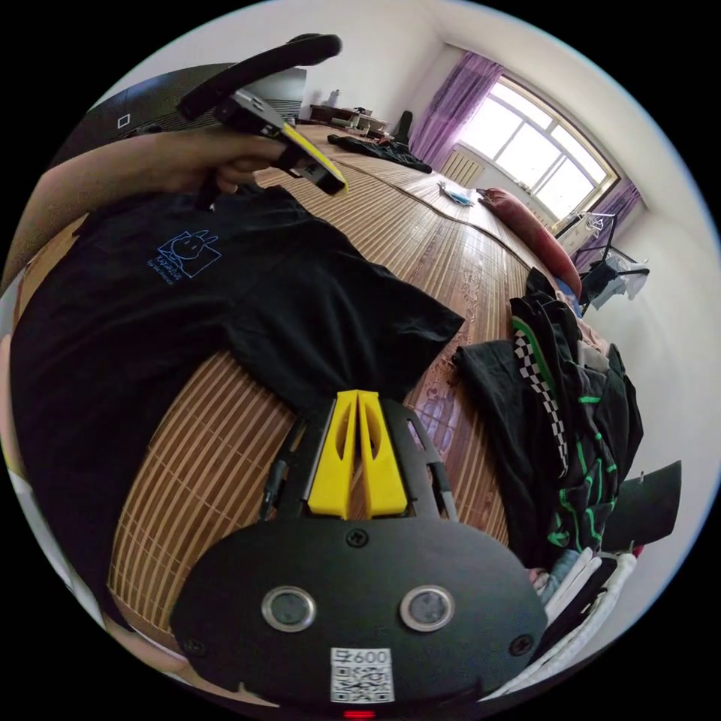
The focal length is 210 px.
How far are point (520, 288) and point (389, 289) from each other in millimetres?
436

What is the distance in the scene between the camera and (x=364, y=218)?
0.417 meters

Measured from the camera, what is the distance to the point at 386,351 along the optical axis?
0.845ft

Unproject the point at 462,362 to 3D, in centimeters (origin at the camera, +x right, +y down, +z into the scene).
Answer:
(13.1, -0.9, 25.8)

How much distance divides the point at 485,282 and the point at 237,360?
1.629ft

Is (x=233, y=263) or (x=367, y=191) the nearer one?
(x=233, y=263)

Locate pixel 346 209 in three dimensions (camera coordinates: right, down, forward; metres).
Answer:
(-0.034, -0.369, 0.414)

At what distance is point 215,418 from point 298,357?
0.114 meters

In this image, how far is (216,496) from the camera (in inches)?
6.19

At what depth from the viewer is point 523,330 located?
33.4cm

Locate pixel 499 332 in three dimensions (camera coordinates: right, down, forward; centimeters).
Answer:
(25.7, -6.9, 34.3)

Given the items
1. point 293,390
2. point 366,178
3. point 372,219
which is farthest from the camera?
point 366,178

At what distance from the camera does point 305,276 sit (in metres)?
0.293

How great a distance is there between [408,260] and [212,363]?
1.248ft

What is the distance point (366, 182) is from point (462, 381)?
682 mm

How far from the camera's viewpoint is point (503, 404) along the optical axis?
0.243 meters

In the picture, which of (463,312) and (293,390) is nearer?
(293,390)

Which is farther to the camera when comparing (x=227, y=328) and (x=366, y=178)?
(x=366, y=178)

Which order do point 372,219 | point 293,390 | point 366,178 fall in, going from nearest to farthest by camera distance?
point 293,390, point 372,219, point 366,178

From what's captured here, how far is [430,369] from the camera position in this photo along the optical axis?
256 millimetres

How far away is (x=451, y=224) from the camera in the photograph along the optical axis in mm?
541

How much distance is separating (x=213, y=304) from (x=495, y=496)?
0.440 metres

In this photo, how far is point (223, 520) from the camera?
0.149 m
